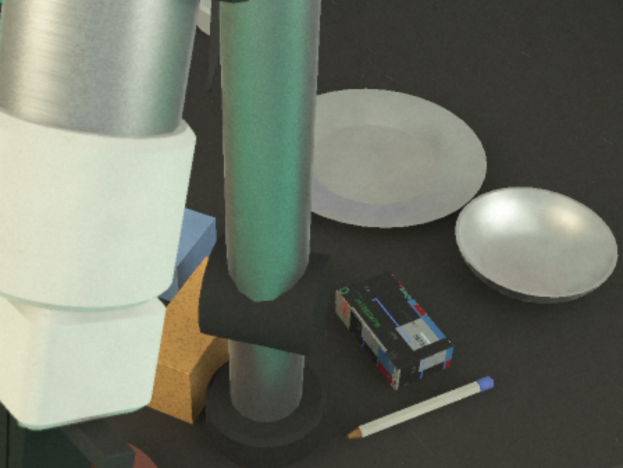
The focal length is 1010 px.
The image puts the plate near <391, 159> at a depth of 99.6 centimeters.
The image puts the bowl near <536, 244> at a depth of 91.2 centimeters.
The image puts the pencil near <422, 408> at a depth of 76.4 centimeters.
